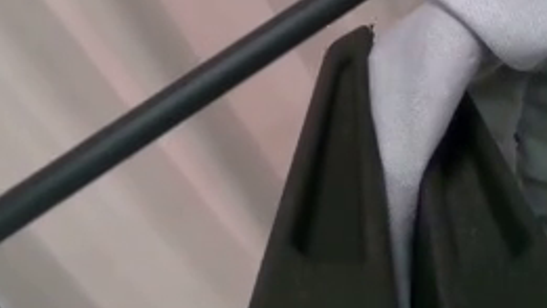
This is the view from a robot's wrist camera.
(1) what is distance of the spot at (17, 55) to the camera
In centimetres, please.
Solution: 109.3 cm
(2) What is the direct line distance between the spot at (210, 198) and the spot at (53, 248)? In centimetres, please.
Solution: 28.3 cm
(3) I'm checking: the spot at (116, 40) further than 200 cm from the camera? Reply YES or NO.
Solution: NO
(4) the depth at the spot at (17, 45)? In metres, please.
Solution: 1.087 m
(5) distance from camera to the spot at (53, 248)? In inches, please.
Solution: 48.8 in
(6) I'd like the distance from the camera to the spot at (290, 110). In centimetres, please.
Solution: 124.4 cm
